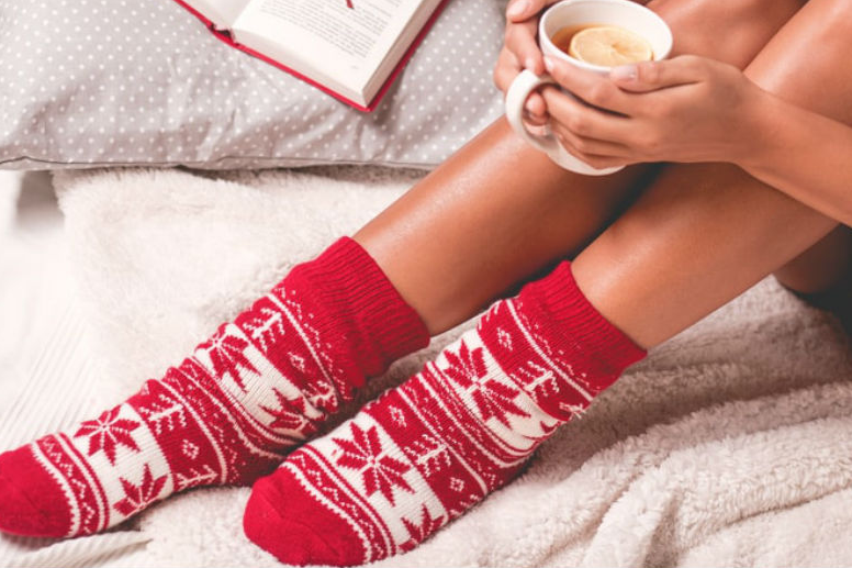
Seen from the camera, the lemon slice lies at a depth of 89 centimeters.
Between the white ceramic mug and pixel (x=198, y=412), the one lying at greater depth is pixel (x=198, y=412).
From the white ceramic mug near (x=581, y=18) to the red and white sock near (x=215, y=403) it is 40 centimeters.
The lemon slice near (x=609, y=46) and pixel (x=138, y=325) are 48 centimeters apart.
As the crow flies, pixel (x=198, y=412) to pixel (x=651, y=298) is 35 centimeters.
